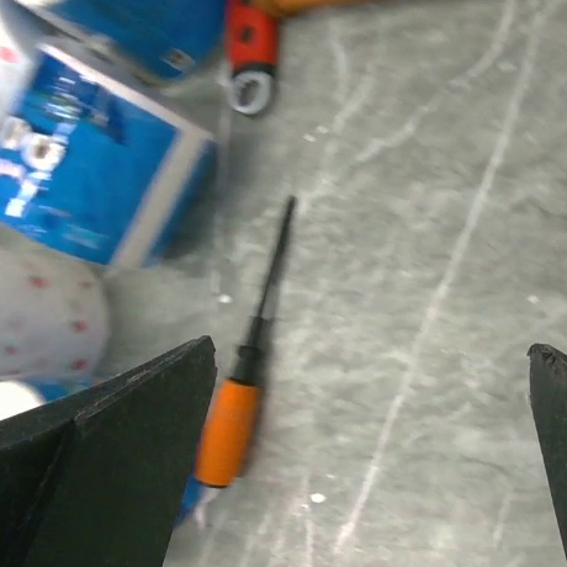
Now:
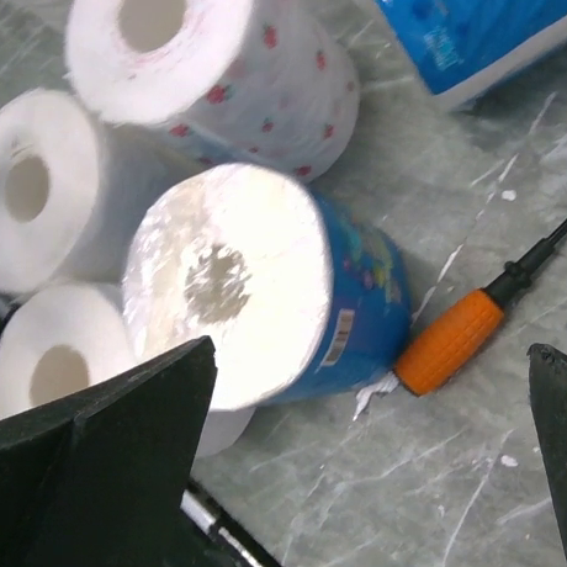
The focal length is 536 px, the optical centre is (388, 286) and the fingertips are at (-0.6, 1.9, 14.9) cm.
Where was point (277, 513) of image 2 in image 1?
out of view
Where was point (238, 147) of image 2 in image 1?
out of view
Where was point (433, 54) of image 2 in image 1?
[80, 243]
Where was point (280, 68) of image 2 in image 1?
out of view
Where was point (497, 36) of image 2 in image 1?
[119, 209]
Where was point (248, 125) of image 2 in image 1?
out of view
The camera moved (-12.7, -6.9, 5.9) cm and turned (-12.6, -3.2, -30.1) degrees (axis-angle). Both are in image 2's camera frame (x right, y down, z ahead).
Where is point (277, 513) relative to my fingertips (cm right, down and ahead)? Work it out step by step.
In image 1: out of view, so can't triangulate
Estimated depth ≈ 32.4 cm
Right of the camera = (x - centre x) × depth / focal length = (277 - 388) × 32.4 / 536 = -6.7 cm
Down from the camera = (y - centre y) × depth / focal length = (513 - 286) × 32.4 / 536 = 13.7 cm
Offset = (right, down, depth) - fingertips = (-6.7, 13.7, 32.4) - (-0.6, 1.9, 14.9) = (-6.1, 11.8, 17.5) cm
Between the fingers? no
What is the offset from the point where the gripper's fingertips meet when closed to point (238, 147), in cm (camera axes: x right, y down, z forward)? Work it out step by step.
In image 1: out of view, so can't triangulate
Estimated depth ≈ 27.2 cm
Right of the camera = (x - centre x) × depth / focal length = (238 - 388) × 27.2 / 536 = -7.6 cm
Down from the camera = (y - centre y) × depth / focal length = (147 - 286) × 27.2 / 536 = -7.1 cm
Offset = (right, down, depth) - fingertips = (-7.6, -7.1, 27.2) - (-0.6, 1.9, 14.9) = (-7.0, -9.0, 12.3) cm
Between the fingers? no
